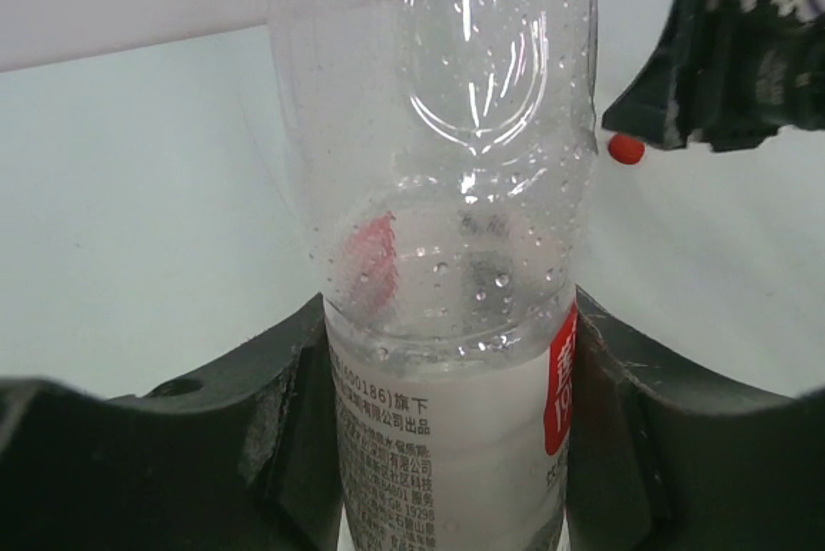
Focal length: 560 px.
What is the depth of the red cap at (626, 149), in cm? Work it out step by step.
Real size ≈ 4.0 cm
Edge pixels: (609, 141), (641, 157)
Size in the image = sqrt((641 - 609)^2 + (157 - 141)^2) = 36 px
Depth = focal length * real size / size in the image = 560 * 4.0 / 36 = 62.2 cm
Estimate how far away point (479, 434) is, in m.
0.086
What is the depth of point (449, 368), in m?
0.084
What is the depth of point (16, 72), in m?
0.579
